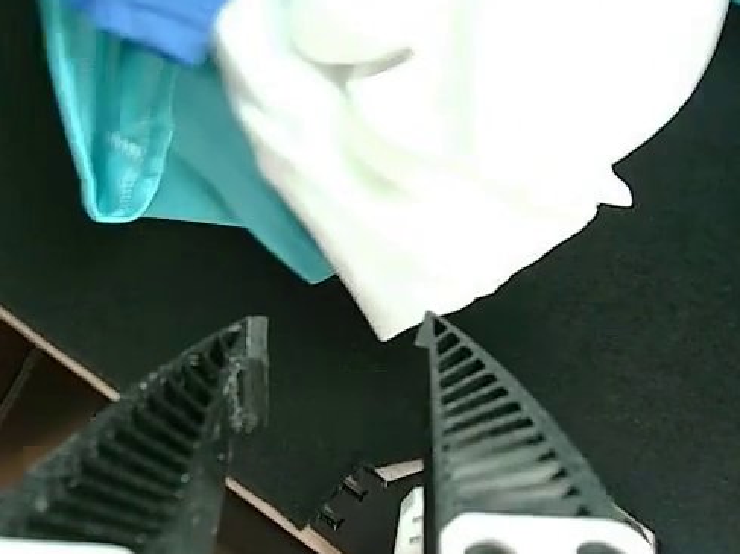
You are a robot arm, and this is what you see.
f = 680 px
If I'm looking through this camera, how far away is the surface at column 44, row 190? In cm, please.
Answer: 37.4 centimetres
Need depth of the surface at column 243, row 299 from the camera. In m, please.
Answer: 0.339 metres
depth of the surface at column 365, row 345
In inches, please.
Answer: 12.8 inches
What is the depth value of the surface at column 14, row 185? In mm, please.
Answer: 380 millimetres
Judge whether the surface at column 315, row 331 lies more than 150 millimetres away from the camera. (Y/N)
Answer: Y
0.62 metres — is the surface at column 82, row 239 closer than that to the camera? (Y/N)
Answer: Y
